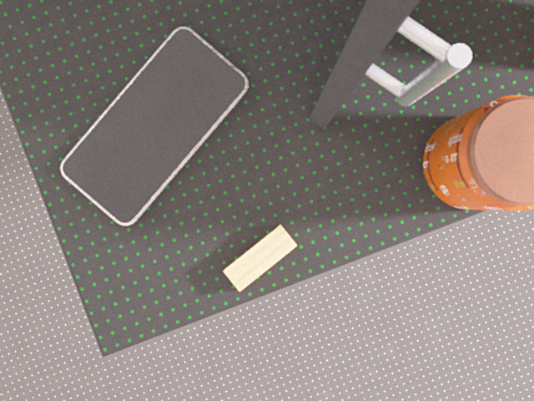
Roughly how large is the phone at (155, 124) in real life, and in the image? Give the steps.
Real span ≈ 15.0 cm
Edges: (91, 199), (218, 52)
Span in the image = √((218 - 91)² + (199 - 52)²) = 194 px
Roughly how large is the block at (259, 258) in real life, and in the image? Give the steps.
Real span ≈ 5.6 cm
Edges: (231, 281), (288, 235)
Span in the image = √((288 - 231)² + (281 - 235)²) = 73 px
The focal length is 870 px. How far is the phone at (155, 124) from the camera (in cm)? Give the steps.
Distance = focal length × real span / span in the image = 870 × 15.0 / 194 = 67.3 cm
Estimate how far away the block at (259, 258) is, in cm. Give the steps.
Distance = focal length × real span / span in the image = 870 × 5.6 / 73 = 66.7 cm
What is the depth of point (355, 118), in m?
0.678
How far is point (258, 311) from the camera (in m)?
1.573
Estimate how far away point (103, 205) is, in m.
0.669
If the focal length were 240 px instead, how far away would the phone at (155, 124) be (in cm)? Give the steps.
Distance = focal length × real span / span in the image = 240 × 15.0 / 194 = 18.6 cm
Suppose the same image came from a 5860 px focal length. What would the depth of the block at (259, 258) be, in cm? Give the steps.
Distance = focal length × real span / span in the image = 5860 × 5.6 / 73 = 449.5 cm
